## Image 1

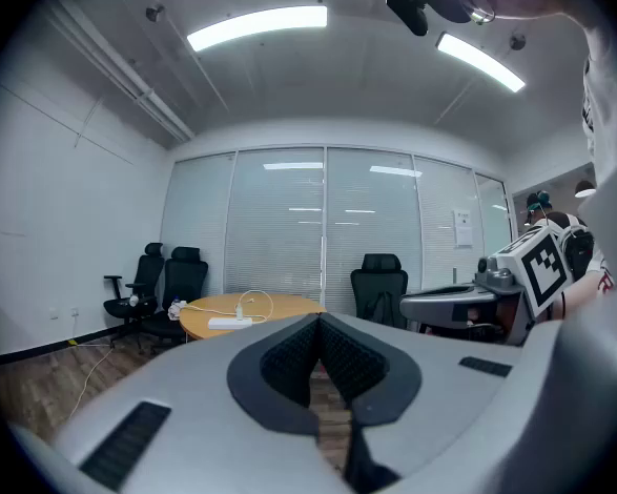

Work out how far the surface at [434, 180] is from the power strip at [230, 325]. 7.8 feet
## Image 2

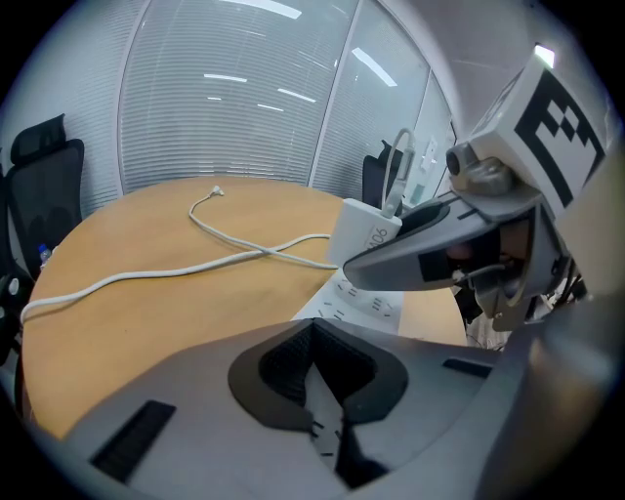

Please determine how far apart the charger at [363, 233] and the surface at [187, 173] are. 2.8 feet
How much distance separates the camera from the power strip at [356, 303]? 0.5 feet
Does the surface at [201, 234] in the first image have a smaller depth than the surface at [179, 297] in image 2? No
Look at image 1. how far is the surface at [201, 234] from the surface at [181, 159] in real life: 4.0 feet
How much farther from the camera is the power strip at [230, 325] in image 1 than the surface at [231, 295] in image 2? 1.9 feet
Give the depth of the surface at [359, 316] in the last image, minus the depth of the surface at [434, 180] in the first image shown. -4.4 feet
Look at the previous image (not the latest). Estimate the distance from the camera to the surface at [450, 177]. 4.8 feet
